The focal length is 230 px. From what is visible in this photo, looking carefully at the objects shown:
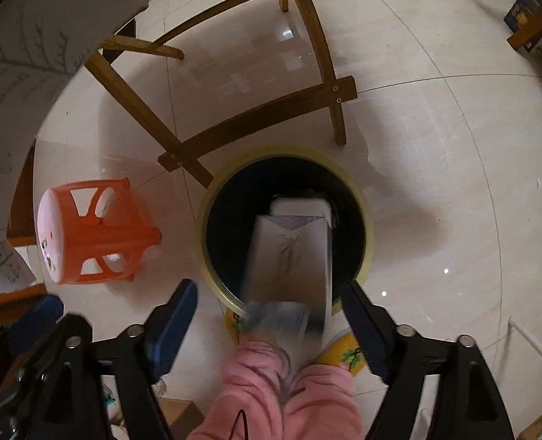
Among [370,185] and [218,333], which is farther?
[218,333]

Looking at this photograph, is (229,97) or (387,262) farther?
(229,97)

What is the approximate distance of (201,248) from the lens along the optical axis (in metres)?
0.323

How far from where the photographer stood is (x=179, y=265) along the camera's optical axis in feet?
2.090

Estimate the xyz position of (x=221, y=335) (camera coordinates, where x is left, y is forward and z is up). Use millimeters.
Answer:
(146, 611, -336)

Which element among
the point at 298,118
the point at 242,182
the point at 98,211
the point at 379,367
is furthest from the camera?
the point at 98,211

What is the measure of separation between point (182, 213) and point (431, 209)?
653mm

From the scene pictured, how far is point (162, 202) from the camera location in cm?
64.4

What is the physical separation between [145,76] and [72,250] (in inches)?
26.44

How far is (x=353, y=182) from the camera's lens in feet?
0.873

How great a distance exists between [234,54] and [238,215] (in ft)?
1.711

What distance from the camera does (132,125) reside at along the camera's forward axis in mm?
681

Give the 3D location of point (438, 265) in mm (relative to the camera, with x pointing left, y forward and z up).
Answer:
(-413, 455, -108)

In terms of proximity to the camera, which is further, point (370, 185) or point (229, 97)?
point (229, 97)

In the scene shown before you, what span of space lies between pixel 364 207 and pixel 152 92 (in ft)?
2.592

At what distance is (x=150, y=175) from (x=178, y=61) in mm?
416

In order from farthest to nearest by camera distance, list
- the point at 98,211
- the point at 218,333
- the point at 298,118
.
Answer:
1. the point at 98,211
2. the point at 218,333
3. the point at 298,118

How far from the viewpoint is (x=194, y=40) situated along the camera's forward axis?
60.6 centimetres

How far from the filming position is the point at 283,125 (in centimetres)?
54.5

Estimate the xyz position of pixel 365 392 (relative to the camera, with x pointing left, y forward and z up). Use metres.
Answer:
(-0.267, 0.480, -0.483)

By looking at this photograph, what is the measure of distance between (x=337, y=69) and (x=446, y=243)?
1.709 feet

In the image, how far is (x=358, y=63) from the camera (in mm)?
485

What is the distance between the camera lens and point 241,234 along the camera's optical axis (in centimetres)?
43.0
